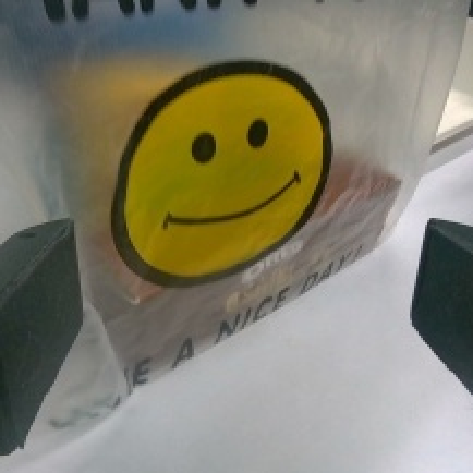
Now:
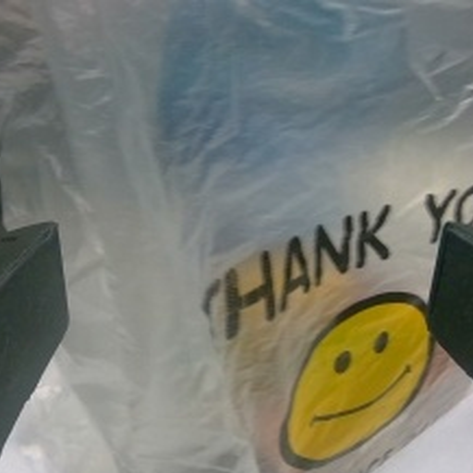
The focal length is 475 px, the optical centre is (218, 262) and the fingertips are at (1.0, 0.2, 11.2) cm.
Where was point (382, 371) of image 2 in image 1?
[261, 173]
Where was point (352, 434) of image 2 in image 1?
[226, 251]
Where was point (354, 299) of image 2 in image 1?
[211, 57]
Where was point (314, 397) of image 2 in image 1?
[165, 188]
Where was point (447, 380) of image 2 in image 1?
[350, 207]
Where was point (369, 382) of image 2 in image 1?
[244, 184]
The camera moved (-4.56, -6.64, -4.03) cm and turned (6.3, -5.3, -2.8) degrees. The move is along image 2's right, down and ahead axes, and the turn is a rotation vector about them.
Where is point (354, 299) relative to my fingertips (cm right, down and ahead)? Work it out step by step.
Match in image 1: (211, 57)
Lens distortion: small
Corrected for the turn = (211, 57) rotated by (-6.3, 5.3, 2.8) degrees = (263, 117)
Shift in y = 117 − 299 = -182 px
Pixels from centre = 117 − 262 = -145 px
Depth = (focal length × move down − pixels from centre × move ahead) / shift = (475 × (-6.64) − (-145) × (-4.03)) / (-182) = (-3154 − 584.35) / (-182) = -3738.35 / (-182) = 20.5 cm
Right of the camera = (x − centre x) × depth / focal length = (354 − 218) × 20.5 / 475 = 5.9 cm
Down from the camera = (y − centre y) × depth / focal length = (299 − 262) × 20.5 / 475 = 1.6 cm
From the fingertips = (right, down, depth) − fingertips = (5.9, 1.6, 20.5) − (1.0, 0.2, 11.2) = (4.9, 1.4, 9.3) cm
Between the fingers? no
